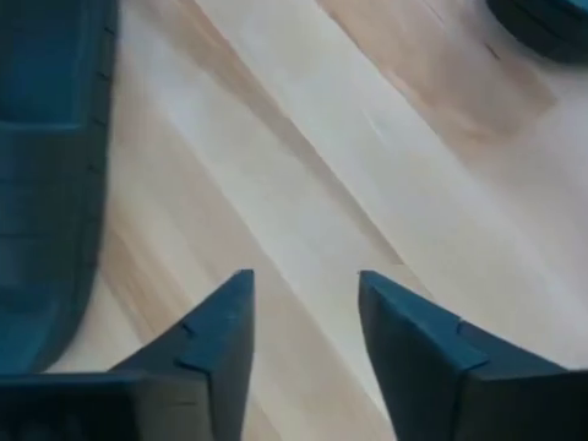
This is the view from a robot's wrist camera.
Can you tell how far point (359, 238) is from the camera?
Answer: 17.5 centimeters.
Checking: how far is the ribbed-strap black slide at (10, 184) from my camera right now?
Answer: 14.9 centimeters.
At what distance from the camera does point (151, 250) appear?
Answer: 19.8 centimeters.
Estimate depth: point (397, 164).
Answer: 17.3 centimeters.
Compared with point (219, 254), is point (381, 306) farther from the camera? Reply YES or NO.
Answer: NO.
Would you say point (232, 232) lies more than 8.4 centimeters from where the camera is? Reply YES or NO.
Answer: YES.
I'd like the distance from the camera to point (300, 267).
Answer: 18.0 centimeters.
